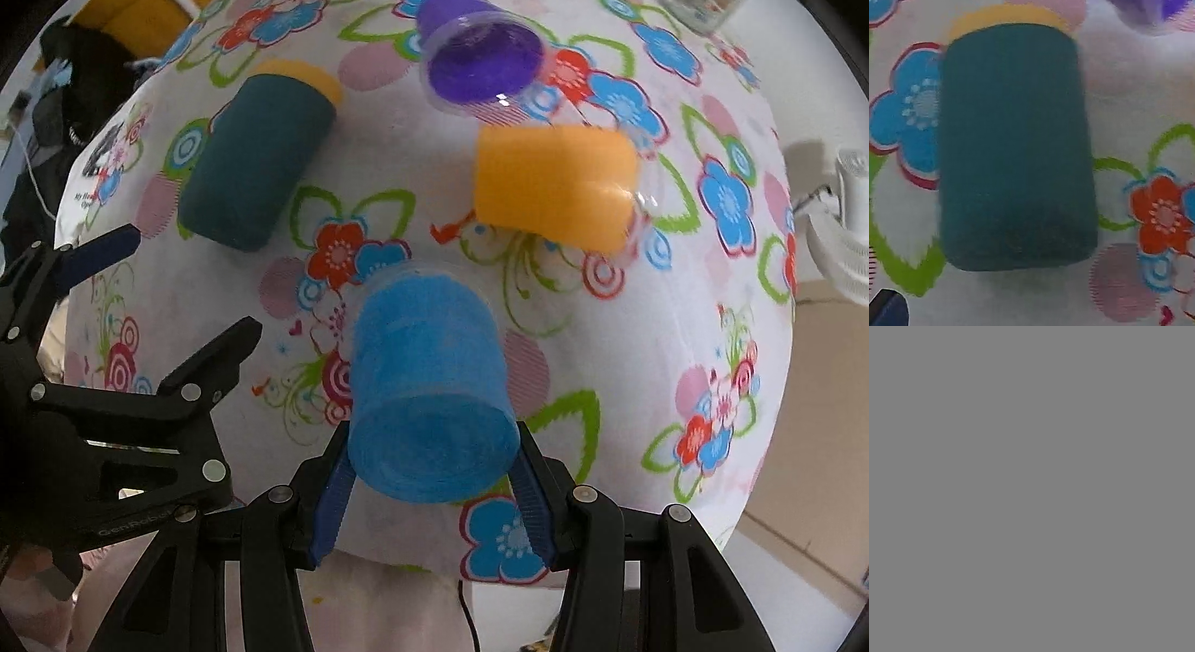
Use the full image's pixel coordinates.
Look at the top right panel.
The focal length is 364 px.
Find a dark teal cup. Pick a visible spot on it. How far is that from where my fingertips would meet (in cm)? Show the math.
Where the fingertips would meet: pixel (1053, 283), depth ≈ 13.1 cm
Dark teal cup: pixel (1012, 150), depth ≈ 13.3 cm
Forward = object depth - fingertip depth = 13.3 - 13.1 = 0.2 cm
Right of the fingertips ≈ -1.5 cm
Down from the fingertips ≈ -4.9 cm
Straight-line distance = √(forward² + right² + down²) = √(0.2² + (-1.5)² + (-4.9)²) = 5.1 cm
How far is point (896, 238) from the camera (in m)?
0.18
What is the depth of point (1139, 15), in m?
0.21
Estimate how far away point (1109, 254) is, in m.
0.17
